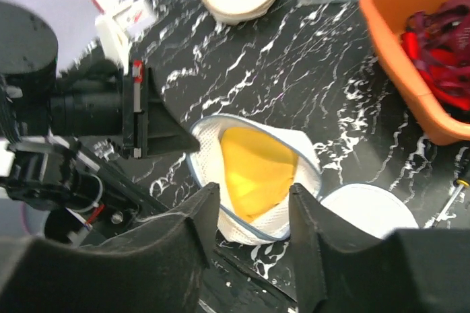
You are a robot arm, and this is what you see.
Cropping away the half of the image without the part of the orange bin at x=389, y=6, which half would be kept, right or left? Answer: right
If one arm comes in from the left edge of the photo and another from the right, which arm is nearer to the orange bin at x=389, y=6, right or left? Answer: right
